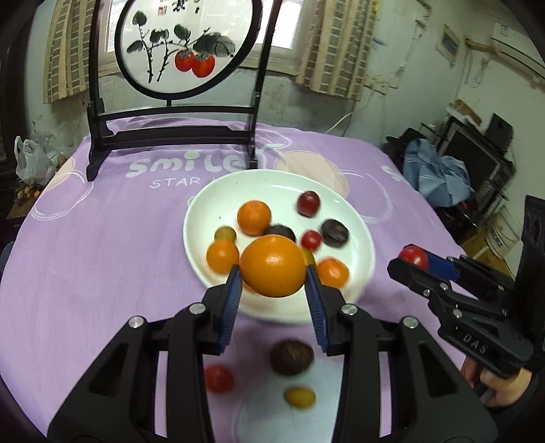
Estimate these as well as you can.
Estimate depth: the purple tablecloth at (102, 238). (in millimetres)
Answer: approx. 217mm
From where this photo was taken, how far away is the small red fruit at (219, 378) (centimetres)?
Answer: approx. 13.6cm
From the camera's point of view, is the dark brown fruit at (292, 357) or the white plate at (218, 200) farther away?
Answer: the white plate
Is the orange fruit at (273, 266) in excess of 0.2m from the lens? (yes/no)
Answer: no
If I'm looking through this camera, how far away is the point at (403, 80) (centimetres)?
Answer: approx. 89.9cm
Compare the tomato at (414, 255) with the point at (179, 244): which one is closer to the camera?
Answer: the tomato at (414, 255)
